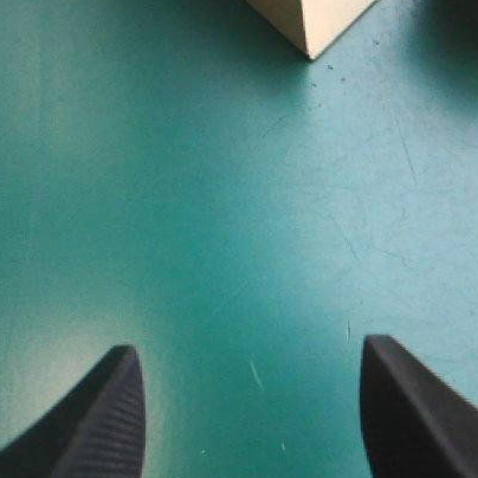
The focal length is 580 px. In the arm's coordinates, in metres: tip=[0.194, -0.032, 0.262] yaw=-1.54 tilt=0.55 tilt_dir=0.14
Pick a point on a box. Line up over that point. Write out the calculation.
Box: at (314, 4)
Going straight down, the gripper lands at: (273, 356)
Offset right in the image ≈ 0.028 m
Offset up in the image ≈ 0.175 m
Image right, in the arm's axes = (cos(yaw), sin(yaw)) = (cos(-1.54), sin(-1.54)) = (0.031, -1.000)
Image up, in the arm's axes = (-sin(yaw), cos(yaw)) = (1.000, 0.031)
Move = offset right × image right + offset up × image up = 0.028 × (0.031, -1.000) + 0.175 × (1.000, 0.031) = (0.176, -0.023) m
New position = tip + move = (0.194, -0.032) + (0.176, -0.023) = (0.370, -0.055) m
Length of the move = √(0.176² + (-0.023)²) = 0.177 m
Lined up already (within 0.02 m)? 0.177 ≥ 0.02, so no
